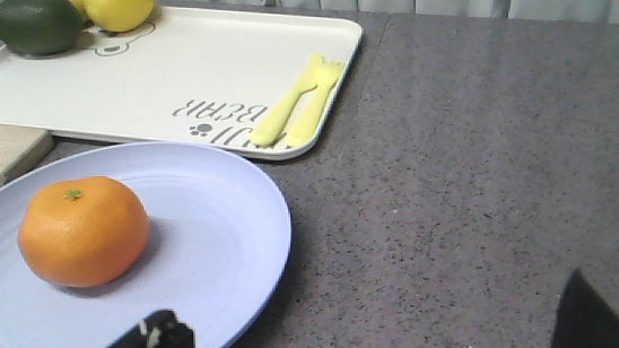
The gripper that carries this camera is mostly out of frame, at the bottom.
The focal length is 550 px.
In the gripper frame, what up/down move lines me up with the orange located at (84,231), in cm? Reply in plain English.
The up/down offset of the orange located at (84,231) from the tool axis, in the gripper's frame, is 6.4 cm down.
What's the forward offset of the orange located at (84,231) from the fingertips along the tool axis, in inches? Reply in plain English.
Moving straight along its axis, the tool tip reaches the level of the orange located at (84,231) after 7.8 in.
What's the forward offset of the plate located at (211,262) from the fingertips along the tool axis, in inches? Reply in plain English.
Moving straight along its axis, the tool tip reaches the level of the plate located at (211,262) after 9.3 in.
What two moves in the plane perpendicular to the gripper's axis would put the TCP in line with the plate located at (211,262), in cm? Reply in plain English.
The in-plane displacement from the gripper axis to the plate located at (211,262) amounts to 10.3 cm to the left and 10.4 cm down.
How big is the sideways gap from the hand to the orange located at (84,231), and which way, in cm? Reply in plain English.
The side offset from the fingertips to the orange located at (84,231) works out to 16.4 cm to the left.
